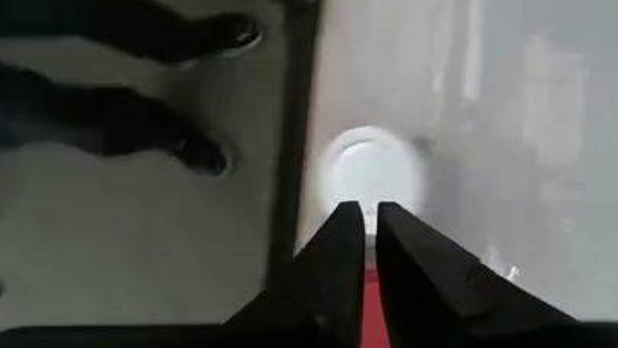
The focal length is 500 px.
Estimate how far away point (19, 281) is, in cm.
150.8
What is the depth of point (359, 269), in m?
0.074
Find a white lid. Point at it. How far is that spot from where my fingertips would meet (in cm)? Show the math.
Where the fingertips would meet: pixel (374, 222), depth: about 10.9 cm
White lid: pixel (370, 161), depth: about 20.4 cm
Forward = object depth - fingertip depth = 20.4 - 10.9 = 9.5 cm
Right of the fingertips: about 0.7 cm
Down from the fingertips: about -0.9 cm
Straight-line distance = sqrt(forward^2 + right^2 + down^2) = sqrt(9.5^2 + 0.7^2 + (-0.9)^2) = 9.6 cm
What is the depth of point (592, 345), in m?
0.035
